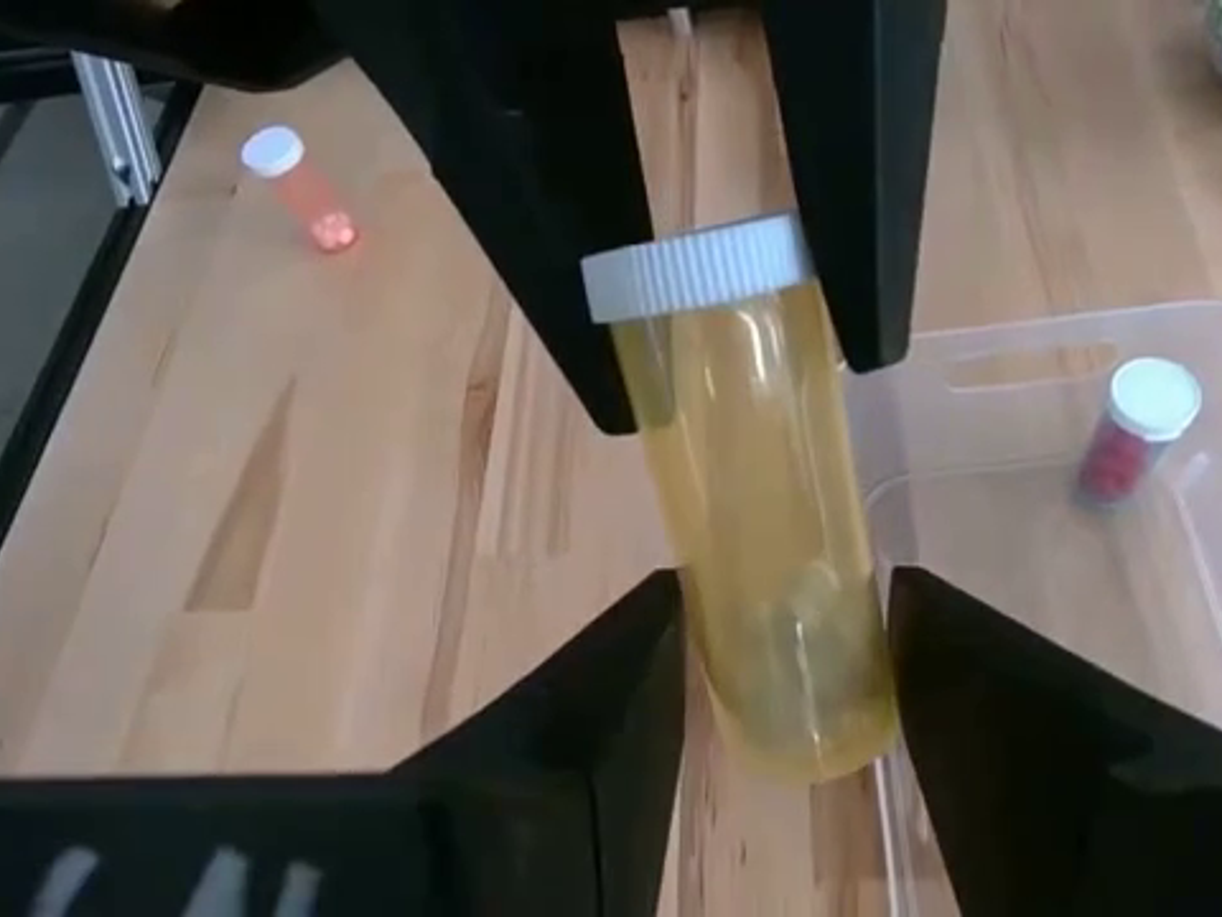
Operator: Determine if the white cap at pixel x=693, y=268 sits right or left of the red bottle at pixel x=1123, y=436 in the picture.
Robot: left
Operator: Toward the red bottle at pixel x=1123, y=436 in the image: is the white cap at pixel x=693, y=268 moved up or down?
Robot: down
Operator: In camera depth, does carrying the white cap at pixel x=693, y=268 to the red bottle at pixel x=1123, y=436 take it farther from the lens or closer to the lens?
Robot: farther
